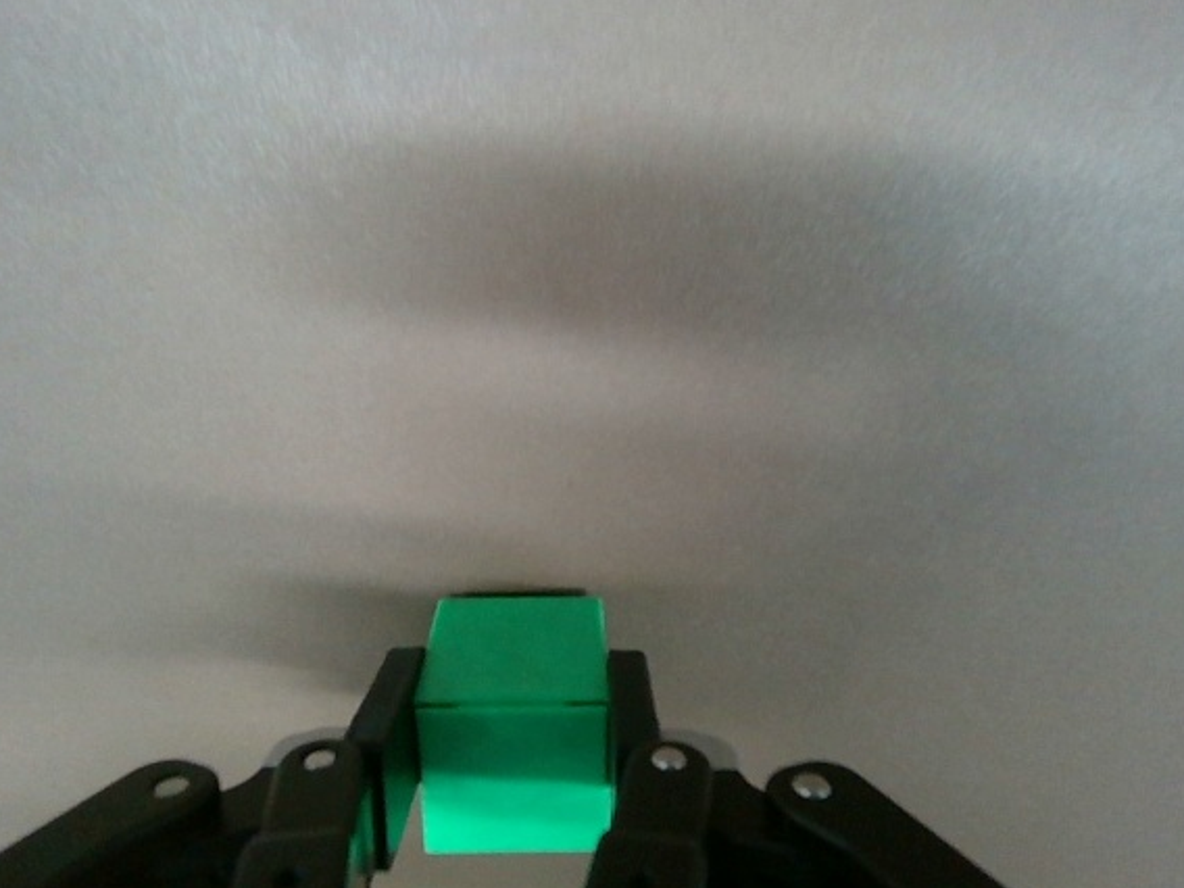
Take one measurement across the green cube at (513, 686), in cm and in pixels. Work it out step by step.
True size ≈ 4.7 cm
Endpoints: (513, 597), (513, 853)
Apparent size = 853 - 597 = 256 px
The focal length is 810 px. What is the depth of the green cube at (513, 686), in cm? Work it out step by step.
Depth = focal length * true size / apparent size = 810 * 4.7 / 256 = 14.9 cm
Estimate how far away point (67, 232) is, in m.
0.151
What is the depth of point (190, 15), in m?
0.139
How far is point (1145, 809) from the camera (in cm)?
19.5
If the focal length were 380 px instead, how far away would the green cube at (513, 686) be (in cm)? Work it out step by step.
Depth = focal length * true size / apparent size = 380 * 4.7 / 256 = 7.0 cm
